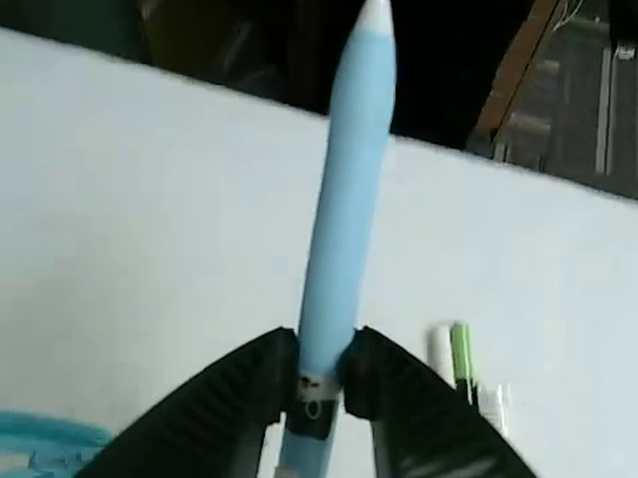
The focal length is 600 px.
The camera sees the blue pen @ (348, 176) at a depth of 129 millimetres.
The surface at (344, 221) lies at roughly 130 millimetres from the camera.
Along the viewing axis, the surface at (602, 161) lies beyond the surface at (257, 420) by 1578 millimetres.
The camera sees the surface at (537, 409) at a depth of 373 millimetres.
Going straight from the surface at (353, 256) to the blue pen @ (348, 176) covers 18 millimetres.
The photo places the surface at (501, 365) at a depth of 386 millimetres.
